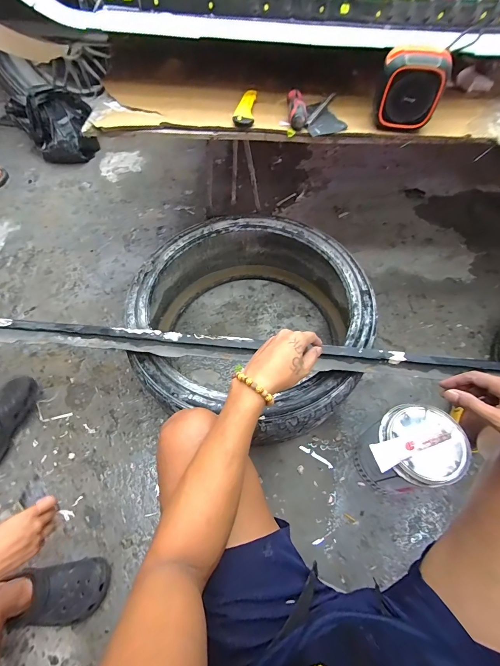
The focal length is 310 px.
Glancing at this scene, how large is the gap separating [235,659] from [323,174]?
4.819ft

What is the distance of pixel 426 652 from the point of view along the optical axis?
1.088ft

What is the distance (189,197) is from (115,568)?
127.9 cm

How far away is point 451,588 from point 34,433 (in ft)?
3.167

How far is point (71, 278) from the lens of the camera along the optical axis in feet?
3.618

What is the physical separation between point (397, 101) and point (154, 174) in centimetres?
114.7

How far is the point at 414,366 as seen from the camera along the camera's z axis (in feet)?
2.089

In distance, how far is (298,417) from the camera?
0.622 m

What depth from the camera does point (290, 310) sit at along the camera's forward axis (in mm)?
1030

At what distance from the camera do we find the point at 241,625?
37.3cm

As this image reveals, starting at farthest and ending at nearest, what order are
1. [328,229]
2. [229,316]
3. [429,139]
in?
[328,229] → [229,316] → [429,139]

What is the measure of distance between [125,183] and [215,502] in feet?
4.666

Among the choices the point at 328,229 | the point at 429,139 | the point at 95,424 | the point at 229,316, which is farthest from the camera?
the point at 328,229

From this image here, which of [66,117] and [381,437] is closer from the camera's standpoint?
[381,437]

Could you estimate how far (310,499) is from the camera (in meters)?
0.758

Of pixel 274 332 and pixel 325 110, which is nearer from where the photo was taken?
pixel 325 110

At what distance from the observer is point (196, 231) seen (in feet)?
2.861

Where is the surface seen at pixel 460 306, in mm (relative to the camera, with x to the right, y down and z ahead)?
(712, -89, 1035)

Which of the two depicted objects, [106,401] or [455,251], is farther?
[455,251]

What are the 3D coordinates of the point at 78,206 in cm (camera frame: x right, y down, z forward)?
(-72.2, -53.2, 128.9)

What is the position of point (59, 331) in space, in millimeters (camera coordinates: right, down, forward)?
(-430, -4, 693)

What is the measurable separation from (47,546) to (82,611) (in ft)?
0.559

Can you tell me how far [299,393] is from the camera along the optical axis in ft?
2.066
